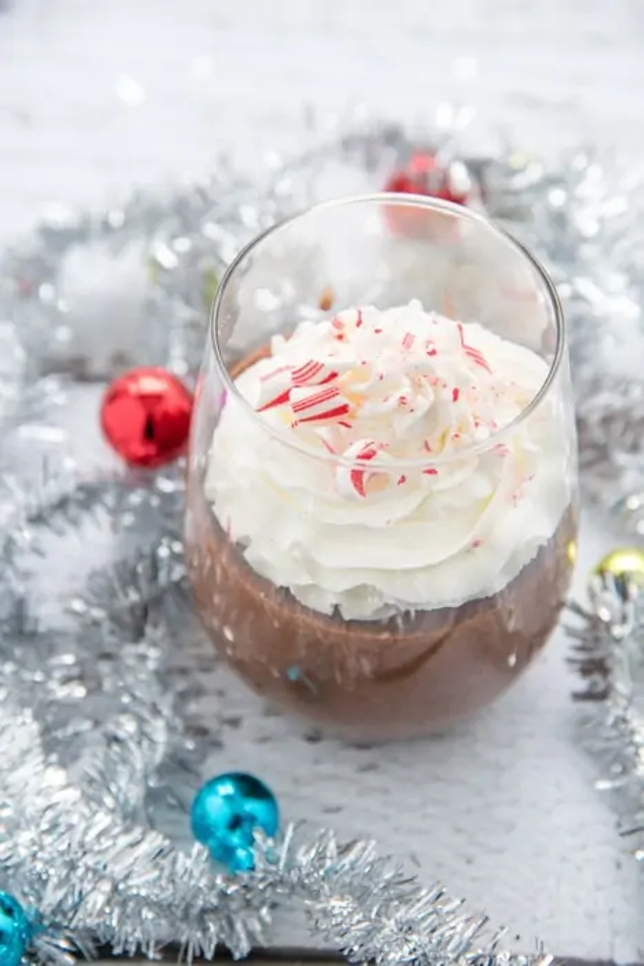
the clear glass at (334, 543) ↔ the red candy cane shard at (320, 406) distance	3.2cm.
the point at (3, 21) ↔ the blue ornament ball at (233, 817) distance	34.7cm.
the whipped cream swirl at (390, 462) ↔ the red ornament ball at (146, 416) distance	14.2cm.
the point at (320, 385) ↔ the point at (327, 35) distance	29.3cm.
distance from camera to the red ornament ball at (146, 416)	58.1cm.
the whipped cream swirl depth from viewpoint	45.4cm.
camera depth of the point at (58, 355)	62.8cm.
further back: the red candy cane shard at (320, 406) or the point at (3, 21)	The point at (3, 21).
